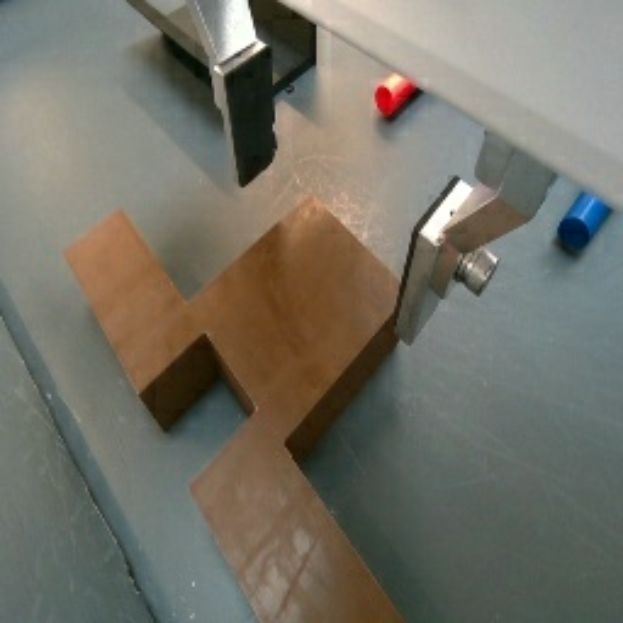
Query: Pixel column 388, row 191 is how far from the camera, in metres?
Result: 0.223 m
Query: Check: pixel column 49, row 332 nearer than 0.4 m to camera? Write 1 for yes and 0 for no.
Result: 1
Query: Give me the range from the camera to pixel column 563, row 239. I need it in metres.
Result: 0.199 m
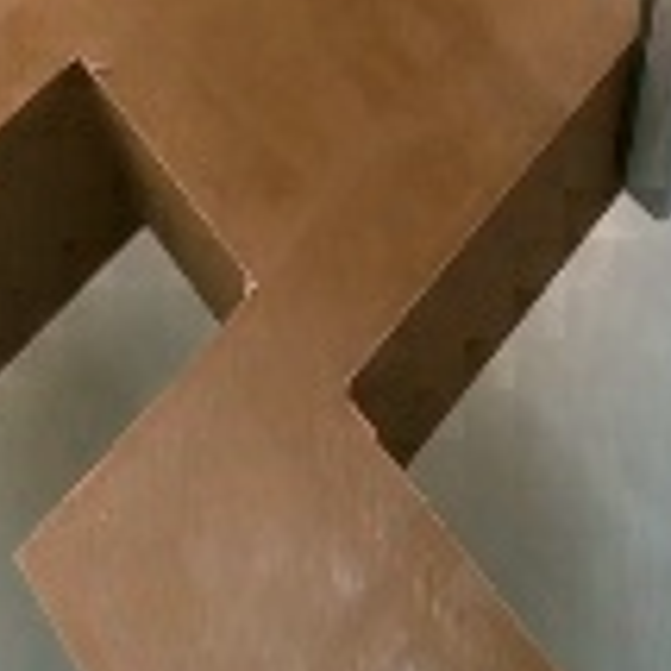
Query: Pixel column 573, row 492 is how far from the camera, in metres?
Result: 0.188 m
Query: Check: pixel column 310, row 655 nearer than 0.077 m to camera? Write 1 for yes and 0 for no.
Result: 0
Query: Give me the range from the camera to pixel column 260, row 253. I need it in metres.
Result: 0.112 m
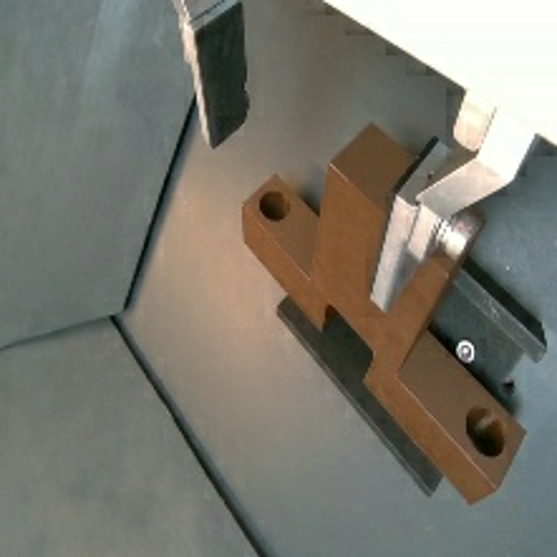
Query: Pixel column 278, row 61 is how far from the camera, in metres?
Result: 0.283 m
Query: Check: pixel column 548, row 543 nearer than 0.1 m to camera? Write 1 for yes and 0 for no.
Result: 0
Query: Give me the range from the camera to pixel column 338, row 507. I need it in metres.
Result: 0.283 m
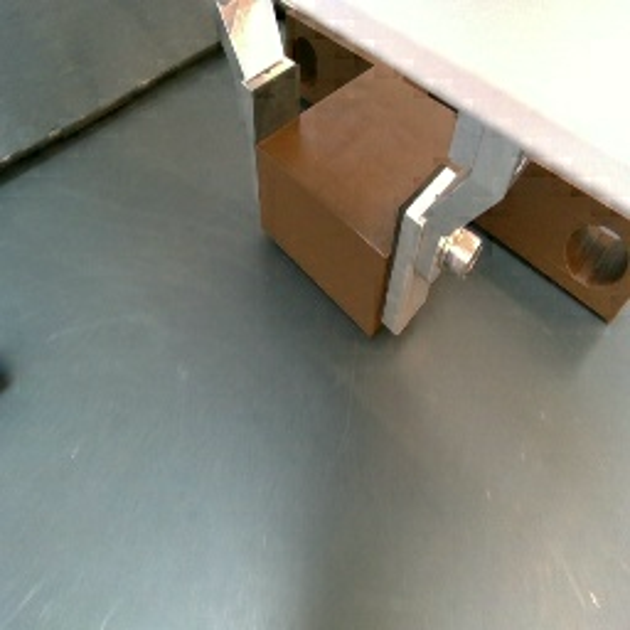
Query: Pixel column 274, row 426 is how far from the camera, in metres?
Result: 0.124 m
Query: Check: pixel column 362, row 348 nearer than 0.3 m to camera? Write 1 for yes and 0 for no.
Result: 1
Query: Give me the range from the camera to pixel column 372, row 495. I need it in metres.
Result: 0.114 m
